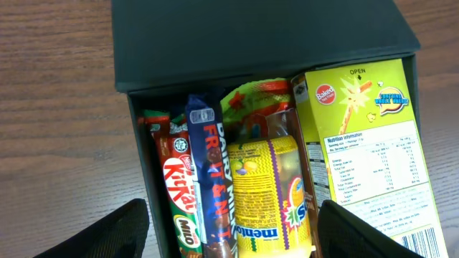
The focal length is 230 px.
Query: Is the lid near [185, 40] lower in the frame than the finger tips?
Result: no
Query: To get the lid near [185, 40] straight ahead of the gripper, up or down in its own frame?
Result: up
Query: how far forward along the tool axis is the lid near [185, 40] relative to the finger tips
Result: 3.3 inches
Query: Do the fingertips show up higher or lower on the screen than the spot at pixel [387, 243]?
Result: higher
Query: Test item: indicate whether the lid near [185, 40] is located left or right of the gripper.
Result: left
